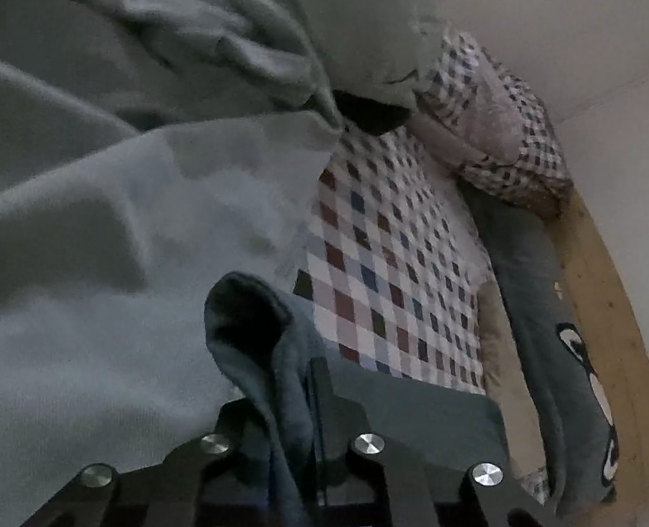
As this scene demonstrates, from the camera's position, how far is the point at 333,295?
297 millimetres

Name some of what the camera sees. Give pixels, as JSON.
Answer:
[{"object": "blue garment", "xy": [287, 337]}]

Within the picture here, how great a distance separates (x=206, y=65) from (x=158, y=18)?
44mm

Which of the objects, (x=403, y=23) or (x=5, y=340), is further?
(x=403, y=23)

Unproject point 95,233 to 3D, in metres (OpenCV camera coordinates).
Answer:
(-0.089, -0.012, 0.129)

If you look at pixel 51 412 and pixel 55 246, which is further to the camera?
pixel 55 246

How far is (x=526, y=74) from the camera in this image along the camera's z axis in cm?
117.1

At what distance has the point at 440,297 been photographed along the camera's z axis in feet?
1.673

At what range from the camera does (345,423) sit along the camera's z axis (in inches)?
3.49

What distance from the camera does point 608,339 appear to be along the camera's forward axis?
0.940 metres

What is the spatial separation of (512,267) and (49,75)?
107.5 centimetres

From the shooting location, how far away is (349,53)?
0.322 meters

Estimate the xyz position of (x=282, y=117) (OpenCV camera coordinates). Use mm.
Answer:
(-26, -98, 242)

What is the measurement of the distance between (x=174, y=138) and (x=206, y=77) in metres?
0.053

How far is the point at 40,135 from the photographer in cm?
10.6

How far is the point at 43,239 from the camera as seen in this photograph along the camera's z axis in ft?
0.356

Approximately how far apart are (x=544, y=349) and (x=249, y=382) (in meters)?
0.929
